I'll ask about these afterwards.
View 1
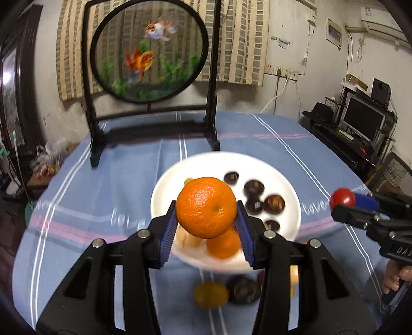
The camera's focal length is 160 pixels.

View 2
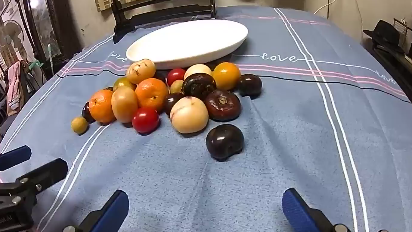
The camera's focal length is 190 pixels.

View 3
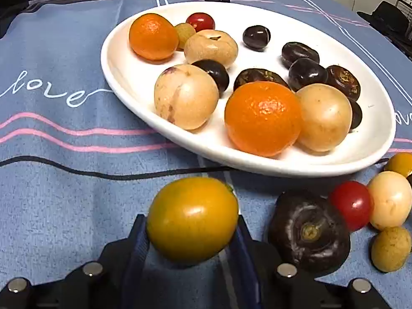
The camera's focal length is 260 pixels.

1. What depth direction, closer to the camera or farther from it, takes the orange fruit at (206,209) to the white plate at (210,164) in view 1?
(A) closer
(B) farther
B
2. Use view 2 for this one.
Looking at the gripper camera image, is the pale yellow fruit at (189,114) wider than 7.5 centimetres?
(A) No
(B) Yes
A
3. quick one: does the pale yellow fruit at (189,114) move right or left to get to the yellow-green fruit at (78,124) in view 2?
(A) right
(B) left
B
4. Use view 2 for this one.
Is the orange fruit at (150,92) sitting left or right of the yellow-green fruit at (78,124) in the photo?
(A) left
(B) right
B
